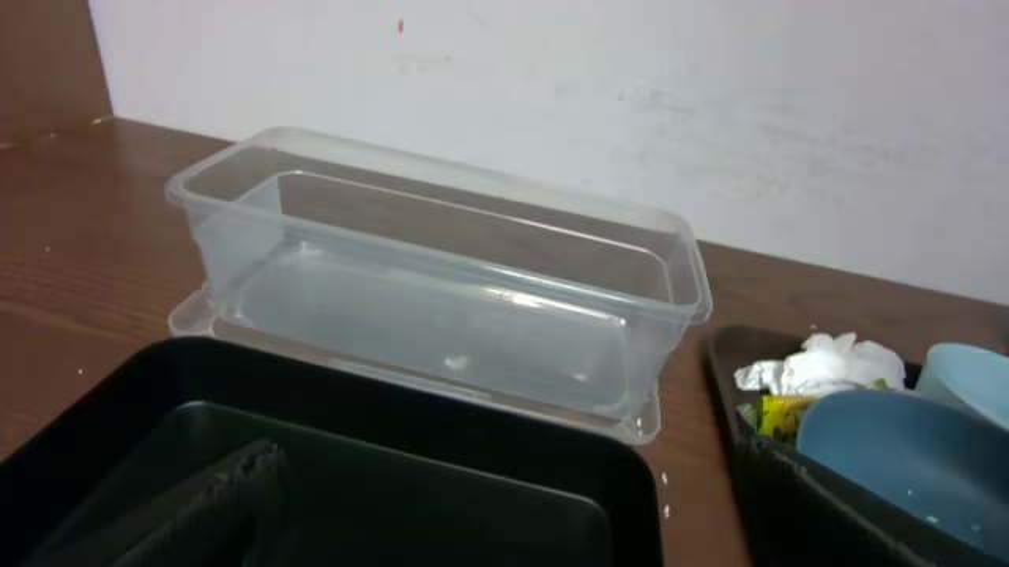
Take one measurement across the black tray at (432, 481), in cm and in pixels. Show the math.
Actual span ≈ 26.9 cm
Edges: (18, 451), (634, 453)
Span in pixels = √((634 − 18)² + (453 − 451)²) = 616 px
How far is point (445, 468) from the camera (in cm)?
28.3
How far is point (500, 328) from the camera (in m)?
0.31
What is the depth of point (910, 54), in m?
0.50
